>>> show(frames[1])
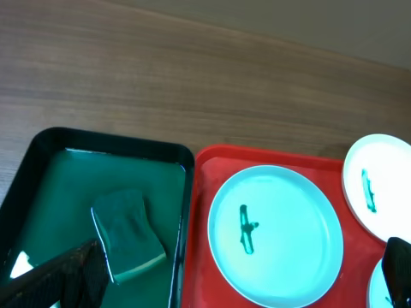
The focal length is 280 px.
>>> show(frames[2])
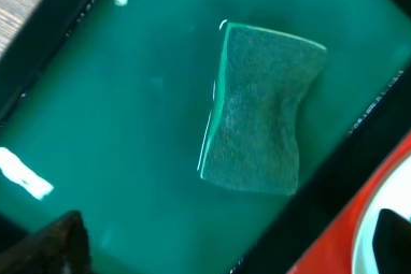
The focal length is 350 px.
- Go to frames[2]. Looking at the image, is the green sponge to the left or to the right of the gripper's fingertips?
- Right.
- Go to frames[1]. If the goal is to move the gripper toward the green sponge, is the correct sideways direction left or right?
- Left.
